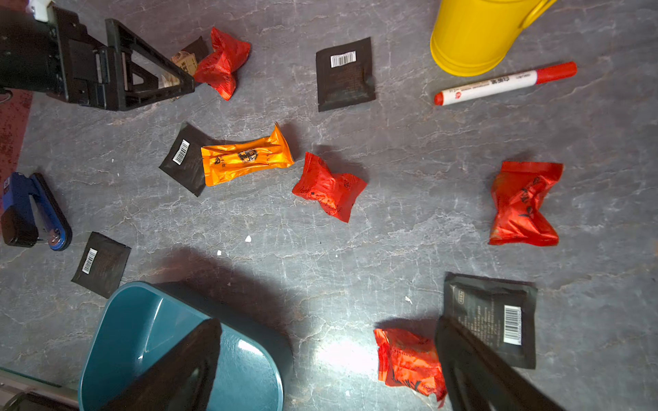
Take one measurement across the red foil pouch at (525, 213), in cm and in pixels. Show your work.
Actual size ≈ 8.5 cm
Edges: (524, 242), (528, 162)
Apparent size = √((528 − 524)² + (242 − 162)²) = 80 px
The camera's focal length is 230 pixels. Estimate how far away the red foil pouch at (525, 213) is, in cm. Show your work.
Depth = focal length × actual size / apparent size = 230 × 8.5 / 80 = 24.4 cm
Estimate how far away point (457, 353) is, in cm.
8.0
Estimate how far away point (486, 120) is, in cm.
28.1
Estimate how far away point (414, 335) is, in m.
0.26
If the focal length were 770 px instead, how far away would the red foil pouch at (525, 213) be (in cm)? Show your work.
Depth = focal length × actual size / apparent size = 770 × 8.5 / 80 = 81.8 cm
